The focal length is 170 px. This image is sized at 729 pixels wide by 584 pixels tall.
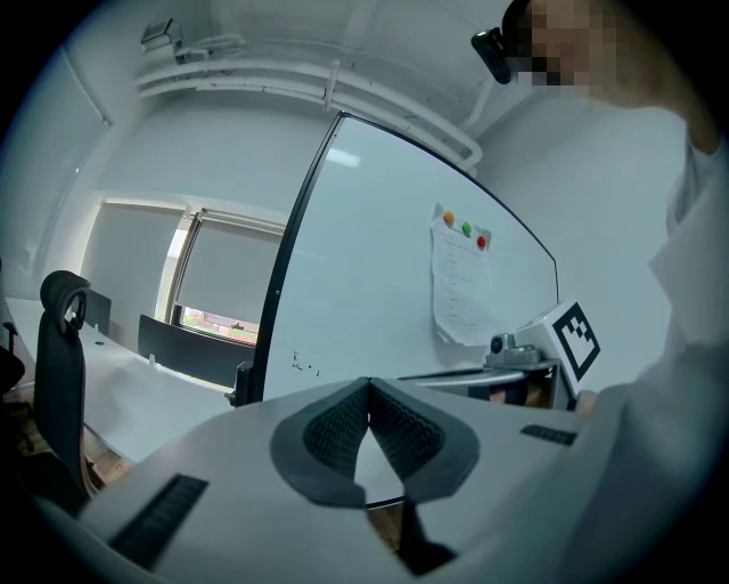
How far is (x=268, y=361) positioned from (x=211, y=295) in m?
1.069

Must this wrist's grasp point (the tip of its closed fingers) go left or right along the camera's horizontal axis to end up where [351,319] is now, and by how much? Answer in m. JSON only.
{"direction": "left", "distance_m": 0.030}

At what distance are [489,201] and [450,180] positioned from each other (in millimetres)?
177

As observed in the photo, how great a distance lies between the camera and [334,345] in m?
0.252

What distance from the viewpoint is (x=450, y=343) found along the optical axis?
1.054 ft

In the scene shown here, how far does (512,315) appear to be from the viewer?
1.364ft

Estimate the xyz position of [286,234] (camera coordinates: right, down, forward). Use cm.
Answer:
(-12.1, -8.8, 24.2)

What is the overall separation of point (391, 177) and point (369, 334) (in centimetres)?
31.7

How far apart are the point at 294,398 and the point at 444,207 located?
0.442m

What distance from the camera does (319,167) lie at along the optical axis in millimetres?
271

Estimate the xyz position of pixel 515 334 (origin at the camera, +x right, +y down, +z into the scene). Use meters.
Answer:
(0.151, 0.043, 0.138)

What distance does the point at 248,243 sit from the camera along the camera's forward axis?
3.242 feet

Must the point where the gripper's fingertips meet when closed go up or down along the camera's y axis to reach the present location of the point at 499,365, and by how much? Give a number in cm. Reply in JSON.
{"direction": "down", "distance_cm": 1.9}

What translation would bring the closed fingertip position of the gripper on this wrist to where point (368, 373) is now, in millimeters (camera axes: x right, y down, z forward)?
(-3, 78, 153)

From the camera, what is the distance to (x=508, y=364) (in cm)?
12.5

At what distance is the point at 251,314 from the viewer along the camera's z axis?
962mm

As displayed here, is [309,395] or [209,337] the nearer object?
[309,395]

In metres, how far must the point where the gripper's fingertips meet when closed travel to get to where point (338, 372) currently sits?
0.163

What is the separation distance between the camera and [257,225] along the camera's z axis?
1.008m

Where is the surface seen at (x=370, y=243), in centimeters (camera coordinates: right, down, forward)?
(0.9, -8.3, 28.7)

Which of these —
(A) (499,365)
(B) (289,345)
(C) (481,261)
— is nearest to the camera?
(A) (499,365)

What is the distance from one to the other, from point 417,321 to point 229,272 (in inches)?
45.88

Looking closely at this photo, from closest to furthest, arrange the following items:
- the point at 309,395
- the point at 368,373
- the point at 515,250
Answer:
the point at 309,395, the point at 368,373, the point at 515,250

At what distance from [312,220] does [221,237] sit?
113.4 cm

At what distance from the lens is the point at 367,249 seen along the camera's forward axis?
11.18 inches

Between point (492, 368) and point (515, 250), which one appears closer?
point (492, 368)

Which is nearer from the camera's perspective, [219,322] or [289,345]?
[289,345]
